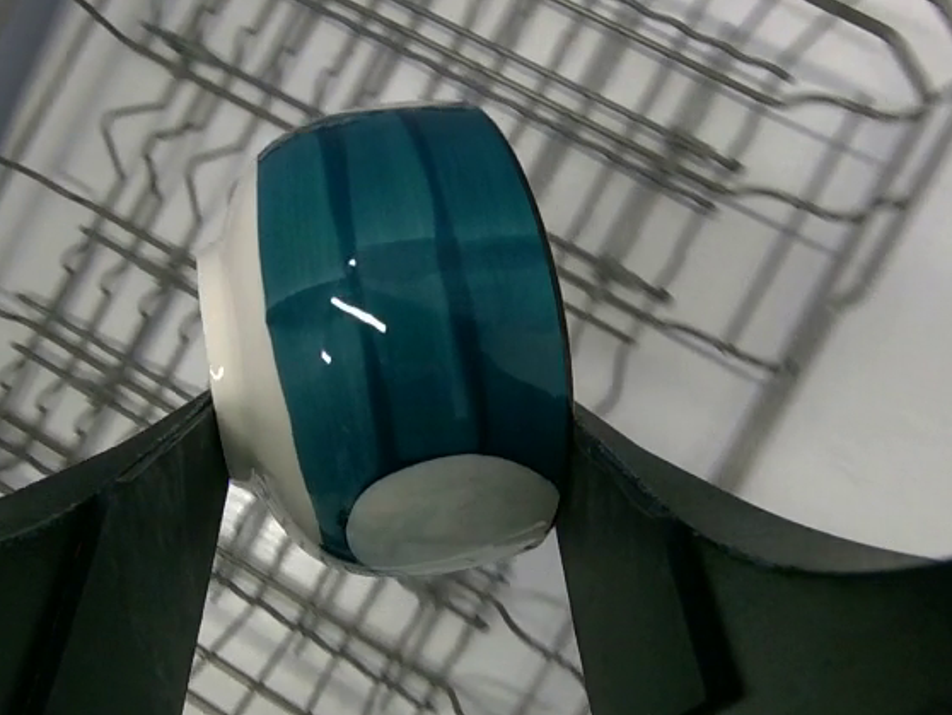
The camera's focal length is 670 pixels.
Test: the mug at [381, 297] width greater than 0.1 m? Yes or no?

no

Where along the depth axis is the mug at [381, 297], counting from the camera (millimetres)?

About 106 mm.

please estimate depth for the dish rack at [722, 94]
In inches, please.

About 15.1 in from the camera.

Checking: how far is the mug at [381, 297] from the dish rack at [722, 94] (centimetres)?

Around 35.7 cm.

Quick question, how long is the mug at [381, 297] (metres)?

It's 0.088 m long.

